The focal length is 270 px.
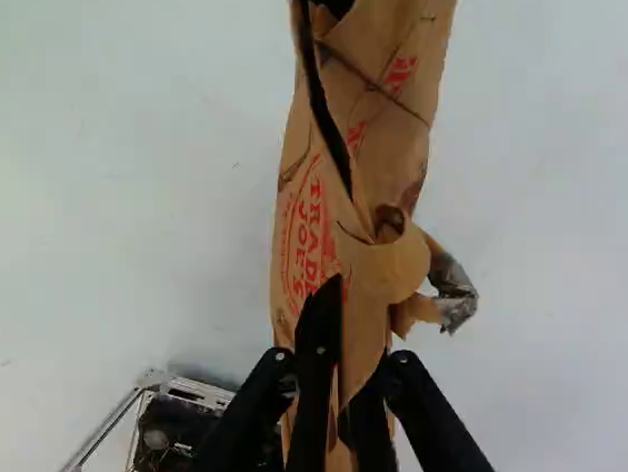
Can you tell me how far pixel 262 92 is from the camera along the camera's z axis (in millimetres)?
598

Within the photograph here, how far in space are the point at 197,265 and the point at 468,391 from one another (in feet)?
2.65

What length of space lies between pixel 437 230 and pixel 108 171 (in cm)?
77.2

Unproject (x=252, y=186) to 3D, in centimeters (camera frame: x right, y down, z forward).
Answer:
(-13.9, -11.4, 63.3)

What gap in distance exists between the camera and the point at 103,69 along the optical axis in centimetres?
60.8

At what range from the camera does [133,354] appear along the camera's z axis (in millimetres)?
722

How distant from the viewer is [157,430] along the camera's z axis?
1.920 feet

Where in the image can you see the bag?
(391, 136)

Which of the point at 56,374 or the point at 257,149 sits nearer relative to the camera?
the point at 257,149

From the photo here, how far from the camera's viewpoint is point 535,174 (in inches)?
23.29

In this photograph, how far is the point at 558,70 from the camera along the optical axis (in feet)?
1.80

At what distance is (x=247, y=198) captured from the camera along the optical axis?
2.095 ft

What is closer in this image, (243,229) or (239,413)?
(239,413)

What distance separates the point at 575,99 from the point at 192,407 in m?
1.13

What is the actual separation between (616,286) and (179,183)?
3.793 feet

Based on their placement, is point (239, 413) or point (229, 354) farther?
point (229, 354)

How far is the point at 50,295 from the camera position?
27.95 inches

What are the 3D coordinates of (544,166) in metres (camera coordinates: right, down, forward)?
(0.549, -0.167, 0.587)
